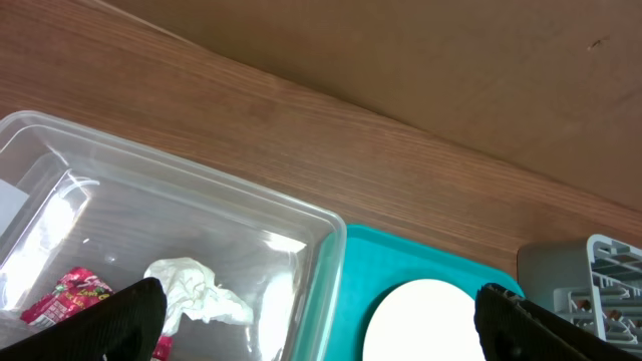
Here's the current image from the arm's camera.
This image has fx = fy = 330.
Exercise: find the lateral displacement from the fingertips to the white plate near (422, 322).
[A] right by 12.8 cm
[B] left by 12.8 cm
A
how much further forward from the jaw tips to the white tissue
[A] 26.1 cm
[B] 10.2 cm
[C] 16.3 cm
C
Is the gap between the fingertips and the teal tray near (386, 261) smaller than 20 cm?
[A] No
[B] Yes
A
how far till the fingertips are even with the white plate
[A] 32.5 cm
[B] 22.1 cm
B
Do the fingers need to come up or go down in the wrist cam's view to aim at the white plate?
[A] up
[B] down
B
Would you say the white tissue is left or right of the gripper?
[A] right
[B] left
B
In its own camera frame, must the tool tip rise or drop to point straight at the white tissue?
[A] down
[B] up
A
